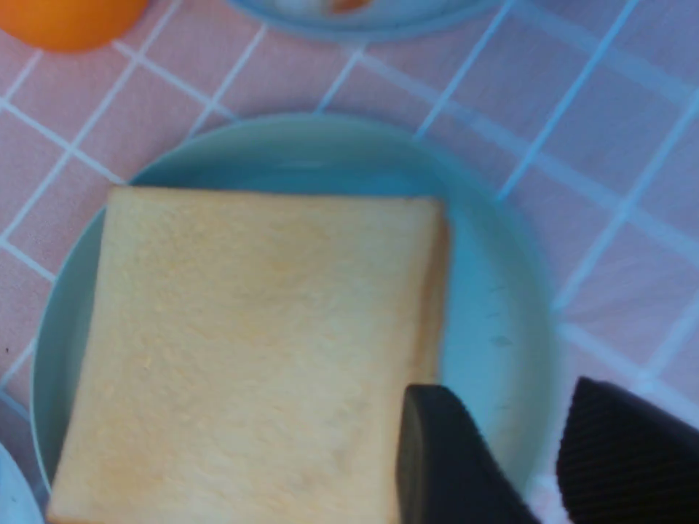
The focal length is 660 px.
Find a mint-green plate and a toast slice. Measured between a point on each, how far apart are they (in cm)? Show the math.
Mint-green plate: at (295, 153), depth ≈ 28.0 cm
Toast slice: at (263, 339), depth ≈ 22.1 cm
Offset in the image plane ≈ 7.4 cm
Depth offset = 28.0 - 22.1 = 5.9 cm
Straight-line distance = √(offset in the image plane² + depth offset²) = √(7.4² + 5.9²) = 9.5 cm
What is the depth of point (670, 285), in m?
0.26
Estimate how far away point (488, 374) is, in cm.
25.4
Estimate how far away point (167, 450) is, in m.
0.22
